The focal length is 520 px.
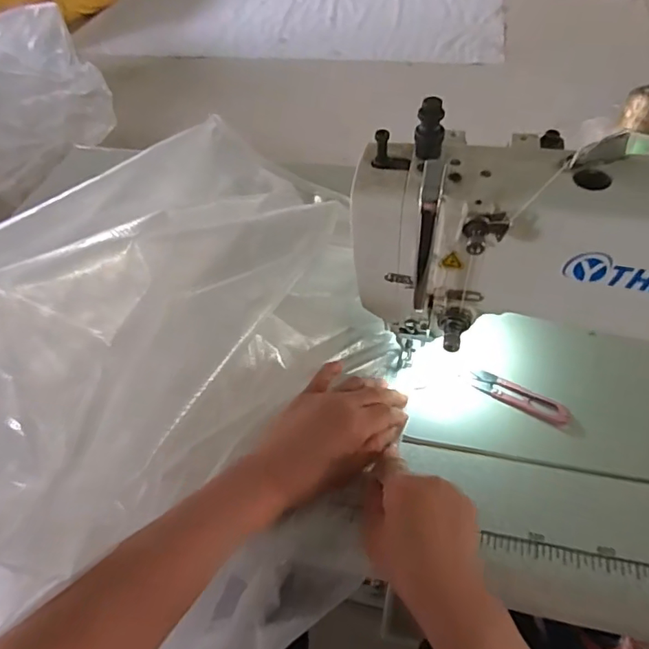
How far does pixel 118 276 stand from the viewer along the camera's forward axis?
45.3 centimetres

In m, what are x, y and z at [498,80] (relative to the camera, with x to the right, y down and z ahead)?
(0.650, -0.915, 1.940)

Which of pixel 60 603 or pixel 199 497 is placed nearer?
pixel 60 603

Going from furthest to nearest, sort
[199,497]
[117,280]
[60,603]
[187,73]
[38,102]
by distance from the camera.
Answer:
1. [187,73]
2. [38,102]
3. [117,280]
4. [199,497]
5. [60,603]

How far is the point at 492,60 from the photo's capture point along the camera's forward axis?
2.283 meters

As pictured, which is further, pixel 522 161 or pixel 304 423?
pixel 304 423

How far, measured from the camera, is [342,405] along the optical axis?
1.373ft

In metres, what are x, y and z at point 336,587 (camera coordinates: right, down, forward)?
(0.009, 0.204, 0.402)

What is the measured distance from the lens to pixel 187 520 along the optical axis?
371 mm

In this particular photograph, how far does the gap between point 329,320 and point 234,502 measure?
21.8 cm

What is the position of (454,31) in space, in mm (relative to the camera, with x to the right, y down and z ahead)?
(619, -1400, 2474)

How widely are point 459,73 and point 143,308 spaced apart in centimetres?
195.3

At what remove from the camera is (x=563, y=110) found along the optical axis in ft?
5.715

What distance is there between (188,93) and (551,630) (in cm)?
254.0

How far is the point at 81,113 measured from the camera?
2045mm

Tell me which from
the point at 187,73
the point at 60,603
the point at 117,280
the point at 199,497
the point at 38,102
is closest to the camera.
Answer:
the point at 60,603

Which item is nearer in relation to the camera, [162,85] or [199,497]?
[199,497]

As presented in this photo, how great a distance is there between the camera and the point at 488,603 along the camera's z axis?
333 millimetres

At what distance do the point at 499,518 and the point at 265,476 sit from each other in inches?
7.43

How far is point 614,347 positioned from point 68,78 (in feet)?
6.909

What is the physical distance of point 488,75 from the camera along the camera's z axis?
1.999m

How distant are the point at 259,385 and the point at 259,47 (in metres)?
2.418

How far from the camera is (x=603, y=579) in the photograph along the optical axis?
0.383 meters
